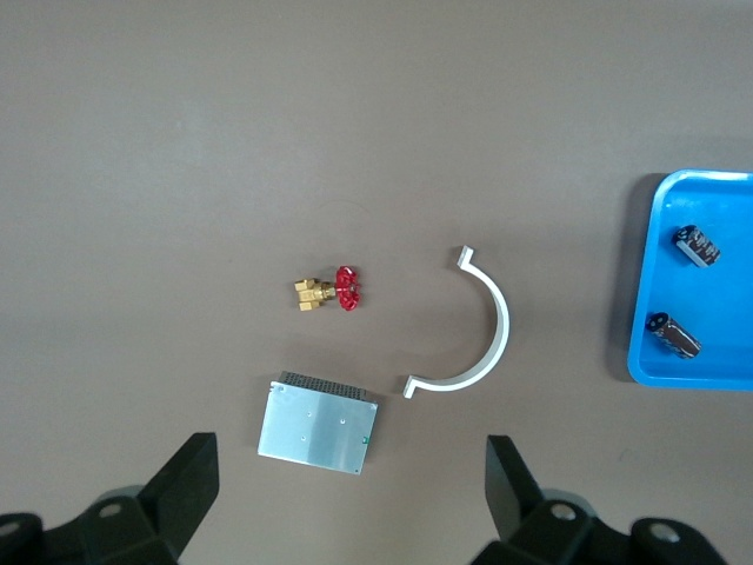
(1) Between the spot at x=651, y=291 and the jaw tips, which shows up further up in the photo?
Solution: The spot at x=651, y=291 is further up in the photo.
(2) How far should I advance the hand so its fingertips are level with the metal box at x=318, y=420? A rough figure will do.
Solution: Roughly 38 centimeters ahead of the tips.
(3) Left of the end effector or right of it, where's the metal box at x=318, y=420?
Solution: The metal box at x=318, y=420? left.
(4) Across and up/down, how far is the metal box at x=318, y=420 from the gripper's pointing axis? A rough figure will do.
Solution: Go 7 centimeters to the left and 13 centimeters down.
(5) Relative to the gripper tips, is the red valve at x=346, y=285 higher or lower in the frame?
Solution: In the frame, the red valve at x=346, y=285 appears higher than the gripper tips.
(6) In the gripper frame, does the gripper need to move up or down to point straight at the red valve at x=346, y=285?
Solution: In gripper coordinates, pointing straight at the red valve at x=346, y=285 requires the gripper to move up.
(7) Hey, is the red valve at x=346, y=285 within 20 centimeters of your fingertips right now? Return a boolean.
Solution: false
